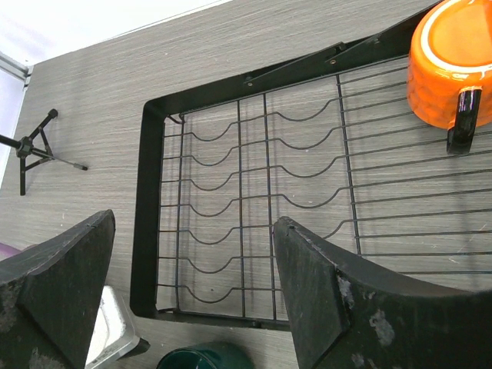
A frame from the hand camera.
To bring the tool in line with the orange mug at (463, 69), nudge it right.
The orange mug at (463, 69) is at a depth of 24.6 cm.
